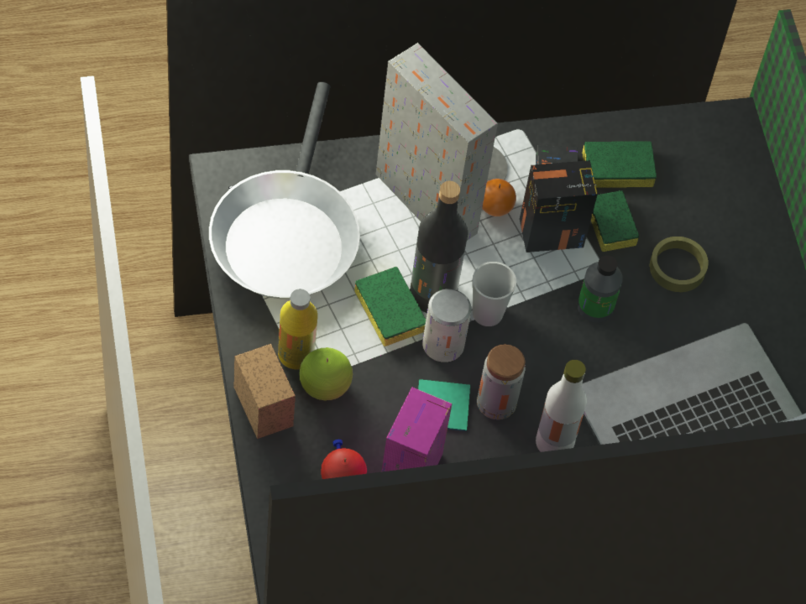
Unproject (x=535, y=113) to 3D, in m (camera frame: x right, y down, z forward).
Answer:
(0.242, -0.345, 4.229)

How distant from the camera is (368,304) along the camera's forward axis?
3643 mm

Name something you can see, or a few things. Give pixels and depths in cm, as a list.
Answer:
- bottle (600, 289): 361.2 cm
- jar (501, 382): 348.4 cm

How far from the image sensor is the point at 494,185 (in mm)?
3745

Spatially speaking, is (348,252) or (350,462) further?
(348,252)

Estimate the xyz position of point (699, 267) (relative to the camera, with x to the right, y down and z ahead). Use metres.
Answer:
(0.483, -0.057, 3.760)

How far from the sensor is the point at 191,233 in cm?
437.6

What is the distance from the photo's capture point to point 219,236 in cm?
369.6

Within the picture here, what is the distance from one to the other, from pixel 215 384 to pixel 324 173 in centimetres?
87.9

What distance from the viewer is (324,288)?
363.4 cm

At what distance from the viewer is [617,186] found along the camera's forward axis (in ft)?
12.550

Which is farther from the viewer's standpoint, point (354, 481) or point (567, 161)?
point (567, 161)

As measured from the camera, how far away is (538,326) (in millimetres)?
3680

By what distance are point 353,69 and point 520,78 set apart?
316mm

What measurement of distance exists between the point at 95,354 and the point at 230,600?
592 millimetres

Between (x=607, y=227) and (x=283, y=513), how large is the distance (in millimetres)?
1050

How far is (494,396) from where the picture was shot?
3521 millimetres
